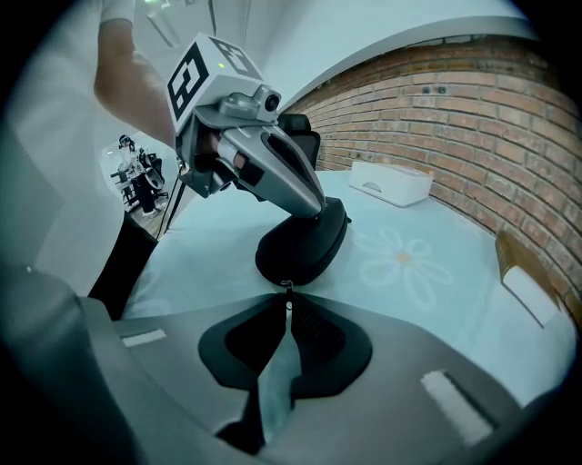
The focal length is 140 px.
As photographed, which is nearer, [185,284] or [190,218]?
[185,284]

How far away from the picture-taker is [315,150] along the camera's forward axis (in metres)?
1.059

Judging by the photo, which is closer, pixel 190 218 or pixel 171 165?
pixel 190 218

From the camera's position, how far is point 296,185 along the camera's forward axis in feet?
0.348

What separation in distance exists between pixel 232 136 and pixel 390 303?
20.3 cm

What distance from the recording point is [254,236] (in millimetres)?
207

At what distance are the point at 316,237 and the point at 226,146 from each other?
0.351 ft

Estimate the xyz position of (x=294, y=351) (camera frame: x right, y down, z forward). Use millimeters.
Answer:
(2, 94, 83)

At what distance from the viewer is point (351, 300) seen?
118mm

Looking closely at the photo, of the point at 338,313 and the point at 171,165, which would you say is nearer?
the point at 338,313

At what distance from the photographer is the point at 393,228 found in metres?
0.223

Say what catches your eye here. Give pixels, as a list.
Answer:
- black glasses case (305,242)

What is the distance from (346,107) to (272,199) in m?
1.096

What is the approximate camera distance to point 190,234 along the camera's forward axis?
0.209m

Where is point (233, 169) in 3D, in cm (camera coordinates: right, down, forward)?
(-5.0, -5.0, 10.7)

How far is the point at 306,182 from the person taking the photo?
12.0 cm

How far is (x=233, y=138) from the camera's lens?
86 mm

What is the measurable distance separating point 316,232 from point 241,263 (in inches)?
3.91
